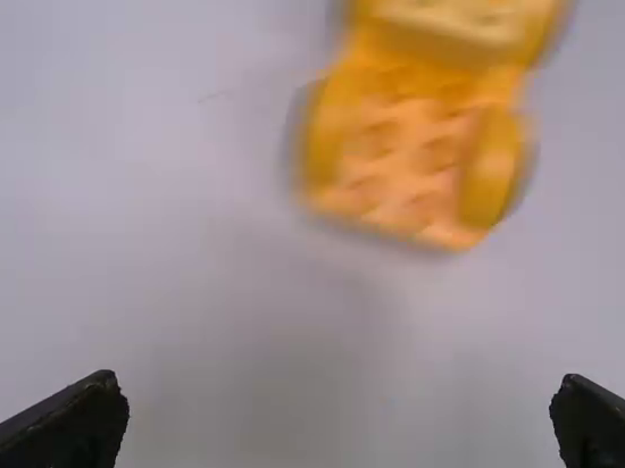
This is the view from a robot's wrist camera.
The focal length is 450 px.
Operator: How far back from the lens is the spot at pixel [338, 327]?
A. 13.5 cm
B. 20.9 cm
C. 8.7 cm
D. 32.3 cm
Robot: A. 13.5 cm
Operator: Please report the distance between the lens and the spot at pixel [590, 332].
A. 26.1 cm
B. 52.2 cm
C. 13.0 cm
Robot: C. 13.0 cm
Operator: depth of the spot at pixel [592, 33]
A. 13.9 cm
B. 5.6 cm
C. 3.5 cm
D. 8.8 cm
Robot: A. 13.9 cm
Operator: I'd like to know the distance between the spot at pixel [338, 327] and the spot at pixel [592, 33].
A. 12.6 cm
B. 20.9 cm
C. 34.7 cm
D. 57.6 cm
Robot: A. 12.6 cm
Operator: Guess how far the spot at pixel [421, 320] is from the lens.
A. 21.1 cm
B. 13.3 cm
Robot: B. 13.3 cm
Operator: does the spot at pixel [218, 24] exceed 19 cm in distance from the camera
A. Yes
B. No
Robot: B. No
